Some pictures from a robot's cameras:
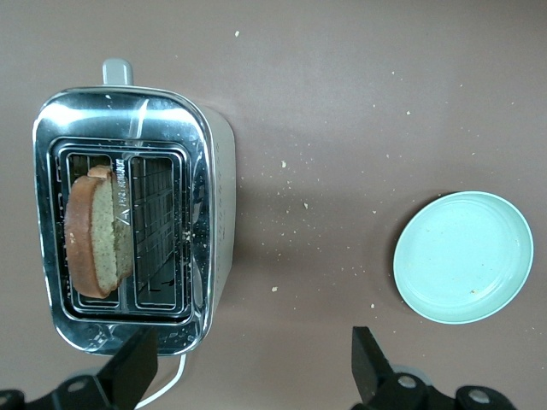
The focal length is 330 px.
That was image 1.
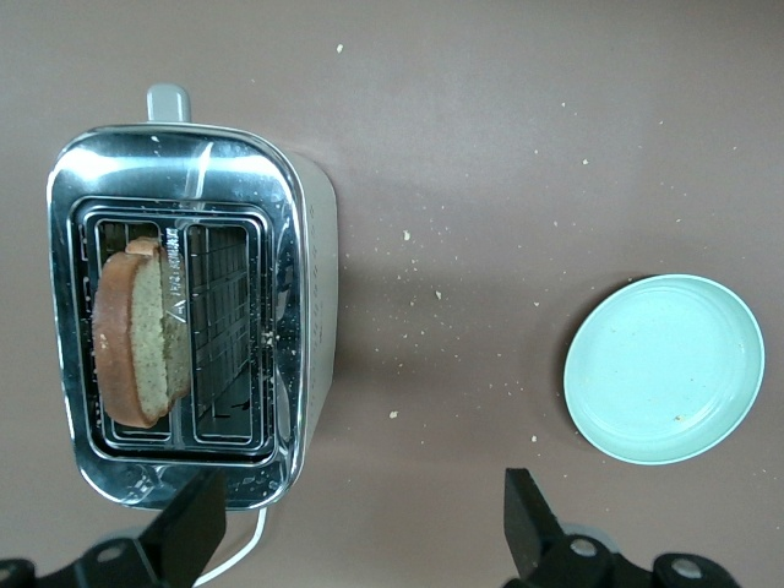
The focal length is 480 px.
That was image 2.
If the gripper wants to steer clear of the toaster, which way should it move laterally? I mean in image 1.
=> right
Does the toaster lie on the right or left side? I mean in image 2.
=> left
